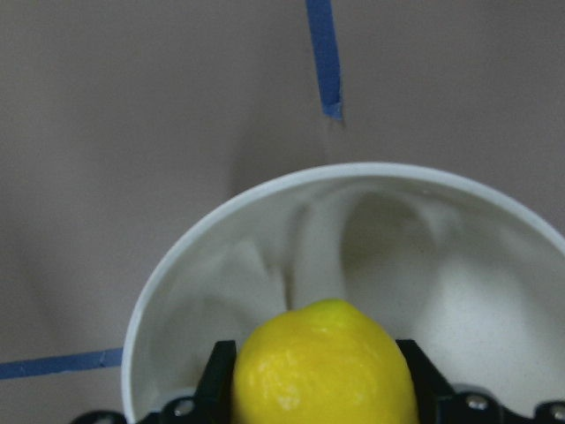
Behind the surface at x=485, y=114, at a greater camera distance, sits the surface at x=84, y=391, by 5 cm.
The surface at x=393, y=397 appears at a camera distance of 12 cm.
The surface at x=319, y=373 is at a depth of 12 cm.
